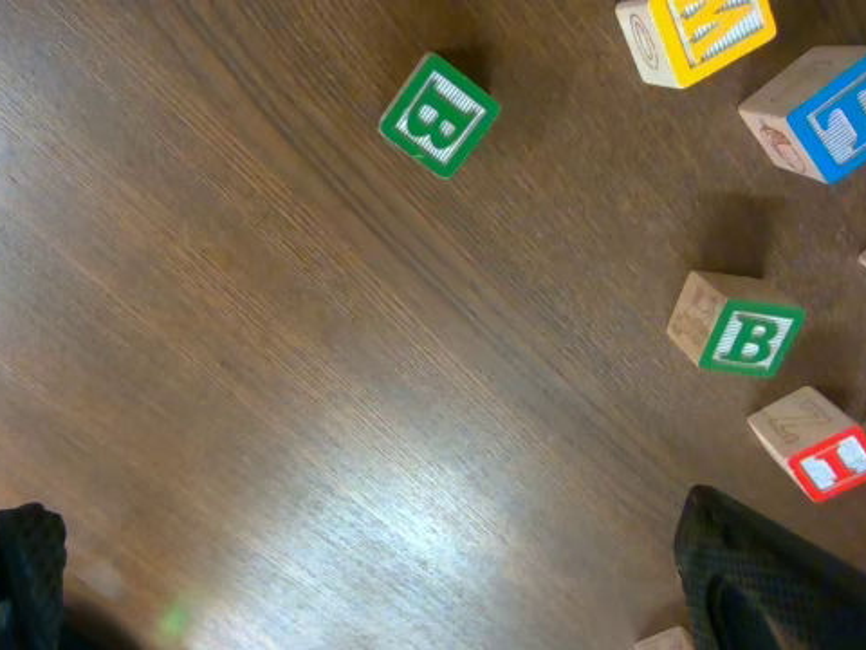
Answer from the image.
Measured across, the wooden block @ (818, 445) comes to 3.2 centimetres.
